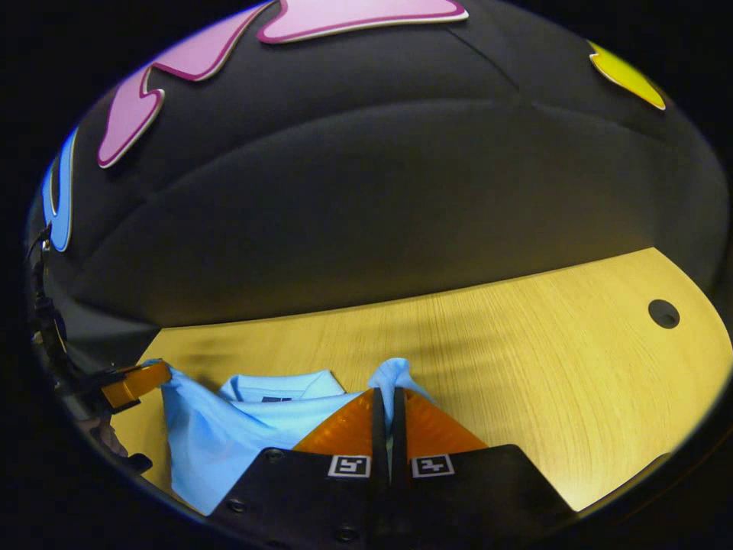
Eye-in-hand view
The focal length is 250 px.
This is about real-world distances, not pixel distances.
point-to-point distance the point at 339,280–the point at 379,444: 0.204 m.
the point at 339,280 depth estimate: 0.262 m.
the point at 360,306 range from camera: 0.330 m.
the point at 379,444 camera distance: 0.073 m.
